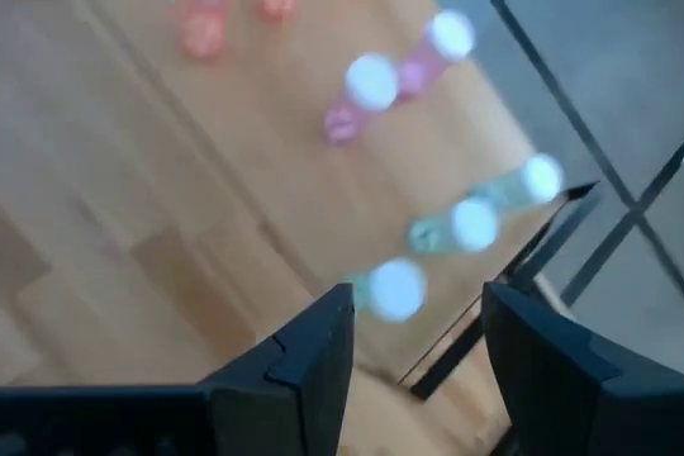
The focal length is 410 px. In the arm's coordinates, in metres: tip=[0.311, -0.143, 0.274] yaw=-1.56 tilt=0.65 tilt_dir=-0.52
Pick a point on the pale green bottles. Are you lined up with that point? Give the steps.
Pale green bottles: pixel (390, 290)
Going straight down, the gripper lands at: (283, 304)
Offset right in the image ≈ 0.022 m
Offset up in the image ≈ 0.005 m
Image right, in the arm's axes = (cos(yaw), sin(yaw)) = (cos(-1.56), sin(-1.56)) = (0.011, -1.000)
Image up, in the arm's axes = (-sin(yaw), cos(yaw)) = (1.000, 0.011)
Move = offset right × image right + offset up × image up = 0.022 × (0.011, -1.000) + 0.005 × (1.000, 0.011) = (0.005, -0.022) m
Target = tip + move = (0.311, -0.143) + (0.005, -0.022) = (0.316, -0.165) m
Length of the move = √(0.005² + (-0.022)²) = 0.023 m
Lined up (within 0.02 m)? 0.023 ≥ 0.02, so no
